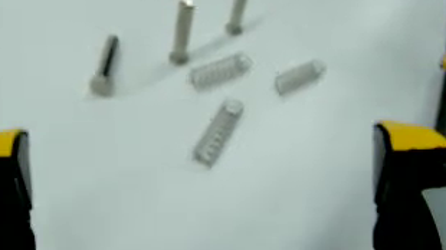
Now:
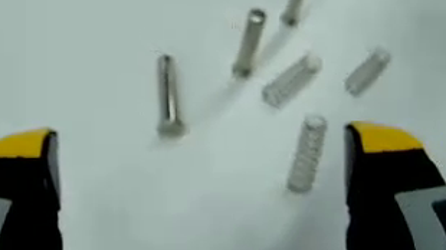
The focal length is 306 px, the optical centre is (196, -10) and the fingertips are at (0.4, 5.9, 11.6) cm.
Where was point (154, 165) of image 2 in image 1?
[80, 115]
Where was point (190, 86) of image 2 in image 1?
[128, 63]
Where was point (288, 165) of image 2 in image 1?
[197, 139]
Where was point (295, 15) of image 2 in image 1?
[240, 24]
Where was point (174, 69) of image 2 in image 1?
[119, 48]
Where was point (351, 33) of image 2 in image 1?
[292, 46]
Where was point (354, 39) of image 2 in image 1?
[293, 50]
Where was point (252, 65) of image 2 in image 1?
[188, 56]
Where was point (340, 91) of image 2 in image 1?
[266, 87]
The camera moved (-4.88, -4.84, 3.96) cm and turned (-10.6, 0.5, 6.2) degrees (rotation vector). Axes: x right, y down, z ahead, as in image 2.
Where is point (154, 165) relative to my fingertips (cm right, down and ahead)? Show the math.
Match in image 1: (80, 115)
Lens distortion: too large to triangulate
Estimated depth ≈ 16.1 cm
Right of the camera ≈ -2.5 cm
Down from the camera ≈ 10.6 cm
From the fingertips = (right, down, depth) − fingertips = (-2.5, 10.6, 16.1) − (0.4, 5.9, 11.6) = (-2.9, 4.7, 4.5) cm
Would closing now pinch that exact spot? no
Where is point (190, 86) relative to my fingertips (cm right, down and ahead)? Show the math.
Match in image 1: (128, 63)
Lens distortion: small
Without the rotation = (128, 63) rotated by (10.6, -0.5, -6.2) degrees = (132, 12)
Parallax in y = 12 − 86 = -74 px
Pixels from centre = 12 − (-10) = 22 px
Depth = (focal length × move down − pixels from centre × move ahead) / parallax = (306 × (-4.84) − 22 × 3.96) / (-74) = (-1481.04 − 87.12) / (-74) = -1568.16 / (-74) = 21.2 cm
Right of the camera ≈ -0.4 cm
Down from the camera ≈ 7.0 cm
From the fingertips = (right, down, depth) − fingertips = (-0.4, 7.0, 21.2) − (0.4, 5.9, 11.6) = (-0.8, 1.1, 9.6) cm
Would closing now pinch that exact spot? no
